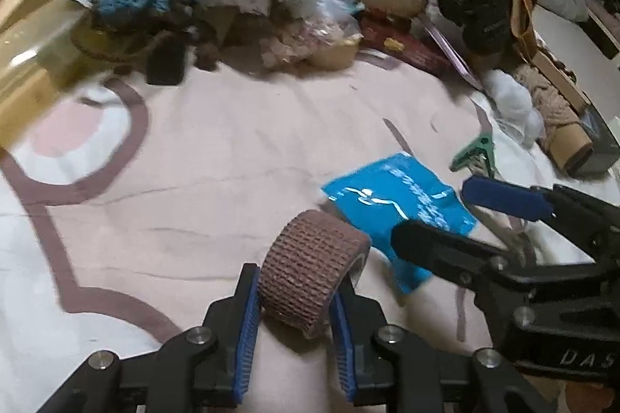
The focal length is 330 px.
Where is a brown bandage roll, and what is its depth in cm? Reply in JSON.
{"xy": [316, 249], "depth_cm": 10.6}
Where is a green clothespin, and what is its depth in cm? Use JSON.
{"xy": [478, 151], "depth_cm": 20.5}
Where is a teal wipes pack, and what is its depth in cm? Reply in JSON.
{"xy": [393, 189], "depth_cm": 15.4}
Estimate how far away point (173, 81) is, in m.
0.179
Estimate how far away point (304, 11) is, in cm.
18.0
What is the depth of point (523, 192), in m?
0.152
